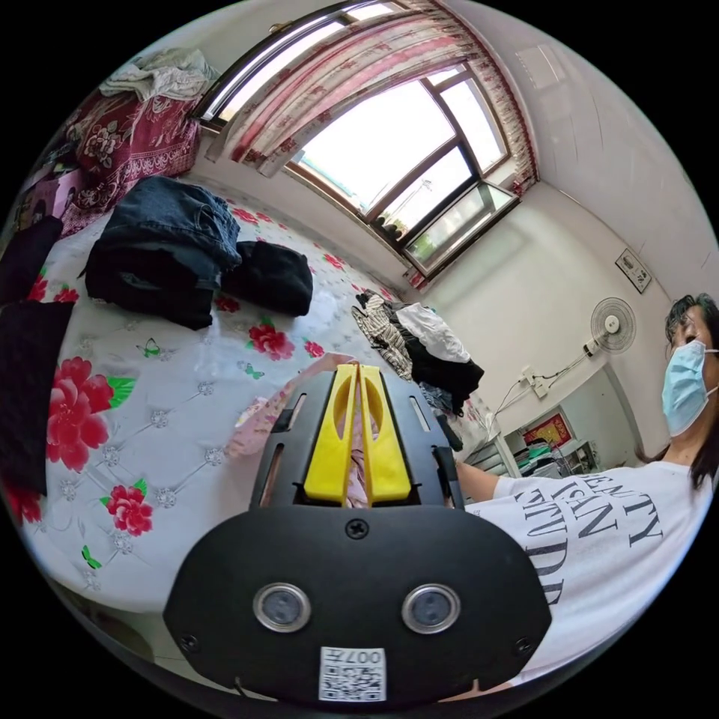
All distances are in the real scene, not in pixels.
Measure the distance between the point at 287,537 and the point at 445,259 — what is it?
3063 mm

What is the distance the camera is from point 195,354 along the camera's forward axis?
0.462 meters

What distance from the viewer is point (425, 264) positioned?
9.011ft

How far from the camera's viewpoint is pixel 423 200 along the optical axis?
224.1cm

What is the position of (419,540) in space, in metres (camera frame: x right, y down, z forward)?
(0.016, 0.047, 0.044)

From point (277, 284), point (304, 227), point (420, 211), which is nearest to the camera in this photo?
point (277, 284)

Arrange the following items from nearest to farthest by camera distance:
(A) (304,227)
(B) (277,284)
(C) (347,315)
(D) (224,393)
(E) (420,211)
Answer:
(D) (224,393) → (B) (277,284) → (C) (347,315) → (A) (304,227) → (E) (420,211)

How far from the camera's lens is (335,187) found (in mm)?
1804

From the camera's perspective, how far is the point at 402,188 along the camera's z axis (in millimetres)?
2007

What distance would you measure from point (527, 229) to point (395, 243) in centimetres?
189.0

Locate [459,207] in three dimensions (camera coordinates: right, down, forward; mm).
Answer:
(1413, -2270, 2326)

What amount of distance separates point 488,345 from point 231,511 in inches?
108.19

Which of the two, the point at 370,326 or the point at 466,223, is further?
the point at 466,223

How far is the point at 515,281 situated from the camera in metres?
2.098

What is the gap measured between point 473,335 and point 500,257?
115.2cm

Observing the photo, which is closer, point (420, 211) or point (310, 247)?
point (310, 247)

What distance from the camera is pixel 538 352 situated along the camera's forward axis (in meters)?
1.906

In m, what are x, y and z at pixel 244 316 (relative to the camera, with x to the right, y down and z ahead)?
(-0.419, -0.176, 0.679)

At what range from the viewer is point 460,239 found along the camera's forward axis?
2450 millimetres

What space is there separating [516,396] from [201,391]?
2.736 m

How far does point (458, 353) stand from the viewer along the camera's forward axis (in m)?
1.347

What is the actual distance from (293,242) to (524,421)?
2.977m
